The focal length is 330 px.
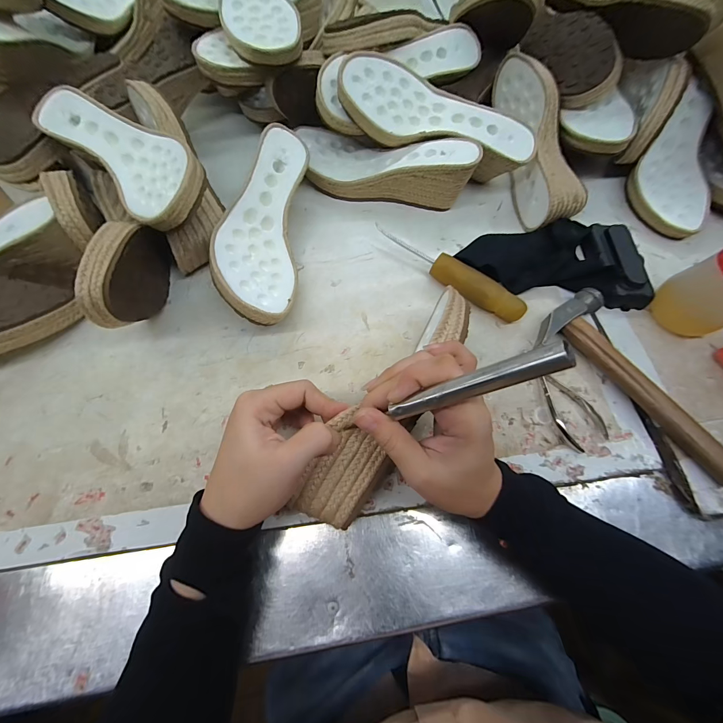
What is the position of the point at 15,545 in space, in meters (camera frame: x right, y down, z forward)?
(-0.264, 0.140, 0.249)

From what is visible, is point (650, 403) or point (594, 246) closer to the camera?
point (650, 403)

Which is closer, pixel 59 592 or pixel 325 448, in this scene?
pixel 325 448

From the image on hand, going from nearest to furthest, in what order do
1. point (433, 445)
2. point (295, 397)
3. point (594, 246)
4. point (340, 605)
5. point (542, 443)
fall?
1. point (433, 445)
2. point (295, 397)
3. point (340, 605)
4. point (542, 443)
5. point (594, 246)

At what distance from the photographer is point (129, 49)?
0.433m

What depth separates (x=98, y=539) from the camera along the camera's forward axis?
248mm

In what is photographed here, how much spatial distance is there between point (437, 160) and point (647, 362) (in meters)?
0.303

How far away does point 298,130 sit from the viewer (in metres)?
0.421

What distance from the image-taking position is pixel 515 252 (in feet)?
1.137

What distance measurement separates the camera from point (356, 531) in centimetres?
27.5

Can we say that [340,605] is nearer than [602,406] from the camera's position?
Yes

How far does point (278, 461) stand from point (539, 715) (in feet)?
0.915

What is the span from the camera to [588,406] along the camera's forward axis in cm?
30.4

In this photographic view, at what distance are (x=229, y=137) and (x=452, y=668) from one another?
0.694 metres

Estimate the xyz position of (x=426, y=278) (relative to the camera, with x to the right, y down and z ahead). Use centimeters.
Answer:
(7.2, -9.1, 35.7)

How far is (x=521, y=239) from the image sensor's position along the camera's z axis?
361mm

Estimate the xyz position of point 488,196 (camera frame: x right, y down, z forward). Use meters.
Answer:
(0.167, -0.217, 0.427)

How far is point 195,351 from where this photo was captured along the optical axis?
1.050ft

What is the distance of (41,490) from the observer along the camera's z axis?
0.878 ft

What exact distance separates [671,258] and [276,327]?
463 mm

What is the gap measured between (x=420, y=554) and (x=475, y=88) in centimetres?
55.2

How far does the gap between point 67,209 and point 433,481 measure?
14.70 inches

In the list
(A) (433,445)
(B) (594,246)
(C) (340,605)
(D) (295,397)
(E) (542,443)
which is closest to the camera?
(A) (433,445)
